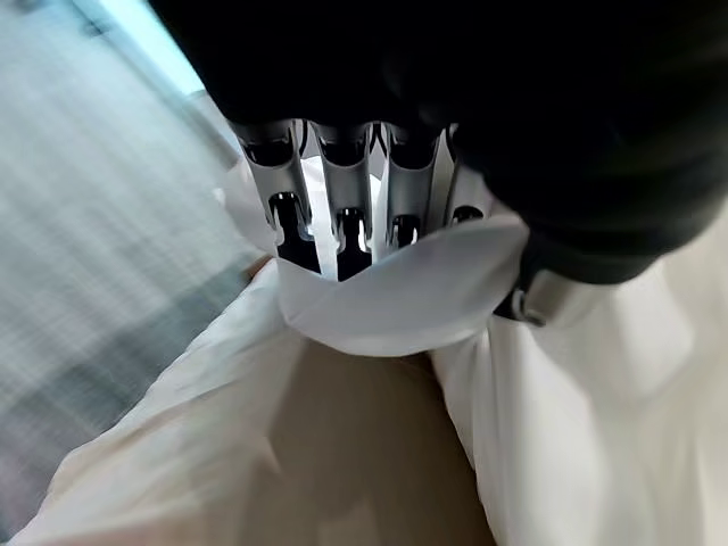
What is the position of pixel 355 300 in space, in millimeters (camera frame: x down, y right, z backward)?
(5, -6, -109)

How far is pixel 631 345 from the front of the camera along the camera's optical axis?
0.172 metres

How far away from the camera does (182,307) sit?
2.791 ft

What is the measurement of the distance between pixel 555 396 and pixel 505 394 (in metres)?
0.026

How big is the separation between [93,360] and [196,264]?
0.387m

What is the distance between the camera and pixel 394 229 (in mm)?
121

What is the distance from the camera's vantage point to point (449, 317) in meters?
0.100

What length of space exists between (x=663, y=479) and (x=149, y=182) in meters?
1.237

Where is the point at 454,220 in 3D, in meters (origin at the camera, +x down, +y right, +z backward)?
(-0.020, 0.026, -0.110)

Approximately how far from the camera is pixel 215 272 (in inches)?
40.06

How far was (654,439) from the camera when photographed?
0.160m

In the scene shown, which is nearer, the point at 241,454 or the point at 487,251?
the point at 487,251

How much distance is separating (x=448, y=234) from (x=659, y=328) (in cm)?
15.9

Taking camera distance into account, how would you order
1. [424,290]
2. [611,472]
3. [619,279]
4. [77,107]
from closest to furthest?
1. [619,279]
2. [424,290]
3. [611,472]
4. [77,107]

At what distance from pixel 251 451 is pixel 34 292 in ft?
2.320

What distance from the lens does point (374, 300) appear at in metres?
0.106

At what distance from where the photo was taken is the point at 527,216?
2.49 inches

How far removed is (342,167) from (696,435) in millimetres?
201

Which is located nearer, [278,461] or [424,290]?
[424,290]

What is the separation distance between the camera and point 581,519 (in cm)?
13.7

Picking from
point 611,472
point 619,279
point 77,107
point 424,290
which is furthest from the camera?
point 77,107

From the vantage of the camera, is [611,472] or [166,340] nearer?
[611,472]

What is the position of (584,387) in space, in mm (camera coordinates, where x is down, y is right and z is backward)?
(48, 97, -159)
